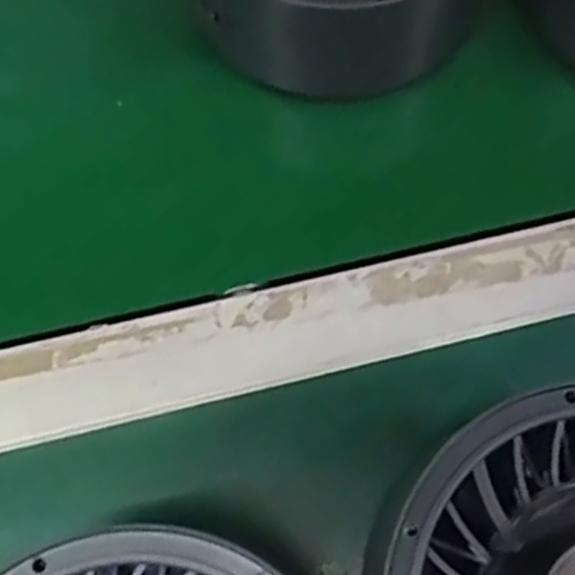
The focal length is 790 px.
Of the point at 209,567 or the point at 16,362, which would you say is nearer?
the point at 209,567

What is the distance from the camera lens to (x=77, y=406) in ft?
1.055

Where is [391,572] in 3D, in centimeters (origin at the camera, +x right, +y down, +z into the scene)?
(3.1, 8.5, 23.2)

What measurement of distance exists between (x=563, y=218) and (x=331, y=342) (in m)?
0.119

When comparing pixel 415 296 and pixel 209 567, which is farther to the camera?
pixel 415 296

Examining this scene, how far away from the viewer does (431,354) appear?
1.040 feet

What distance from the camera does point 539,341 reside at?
322 mm

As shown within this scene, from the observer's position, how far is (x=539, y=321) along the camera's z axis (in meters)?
0.325

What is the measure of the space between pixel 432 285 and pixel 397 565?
131 millimetres

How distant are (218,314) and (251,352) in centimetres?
2.2

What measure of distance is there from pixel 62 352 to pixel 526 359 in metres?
0.190

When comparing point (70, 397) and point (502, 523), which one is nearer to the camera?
point (502, 523)

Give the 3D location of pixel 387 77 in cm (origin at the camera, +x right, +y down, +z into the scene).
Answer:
(5.1, -10.5, 39.8)

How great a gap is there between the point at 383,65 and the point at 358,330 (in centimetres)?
14.3

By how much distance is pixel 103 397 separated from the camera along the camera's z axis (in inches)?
12.68

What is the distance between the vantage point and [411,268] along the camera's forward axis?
33.4 cm

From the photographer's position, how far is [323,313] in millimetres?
330

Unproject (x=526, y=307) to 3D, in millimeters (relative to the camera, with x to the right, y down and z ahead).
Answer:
(101, 9, 328)

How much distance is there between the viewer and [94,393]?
12.70 inches

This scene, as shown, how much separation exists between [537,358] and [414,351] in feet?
0.169

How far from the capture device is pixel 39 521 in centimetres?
32.4
